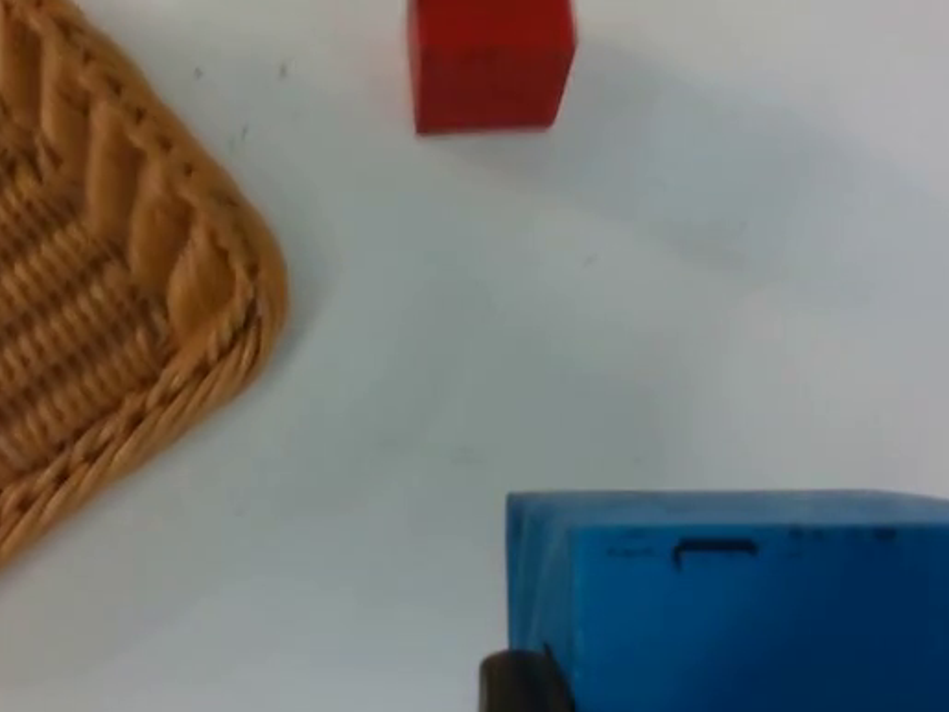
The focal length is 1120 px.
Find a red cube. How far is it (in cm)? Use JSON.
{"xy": [491, 39], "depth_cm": 34.9}
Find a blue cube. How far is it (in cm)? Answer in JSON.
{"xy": [739, 657], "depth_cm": 10.3}
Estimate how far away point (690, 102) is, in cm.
39.9
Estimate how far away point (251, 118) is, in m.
0.395
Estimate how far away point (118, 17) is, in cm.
40.9
